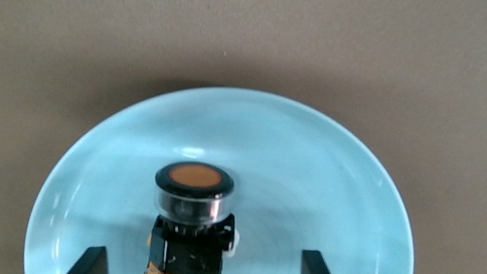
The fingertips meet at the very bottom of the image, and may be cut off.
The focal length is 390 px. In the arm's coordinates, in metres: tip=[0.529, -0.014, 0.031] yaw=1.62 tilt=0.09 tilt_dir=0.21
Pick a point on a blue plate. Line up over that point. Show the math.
Blue plate: at (314, 190)
Where the gripper would land: (207, 256)
Offset right in the image ≈ 0.052 m
Offset up in the image ≈ 0.019 m
Image right, in the arm's axes = (cos(yaw), sin(yaw)) = (cos(1.62), sin(1.62)) = (-0.049, 0.999)
Image up, in the arm's axes = (-sin(yaw), cos(yaw)) = (-0.999, -0.049)
Move = offset right × image right + offset up × image up = 0.052 × (-0.049, 0.999) + 0.019 × (-0.999, -0.049) = (-0.022, 0.051) m
Goal = tip + move = (0.529, -0.014) + (-0.022, 0.051) = (0.507, 0.037) m
Length of the move = √((-0.022)² + 0.051²) = 0.056 m
Lined up to begin with (within 0.02 m)? 0.056 ≥ 0.02, so no
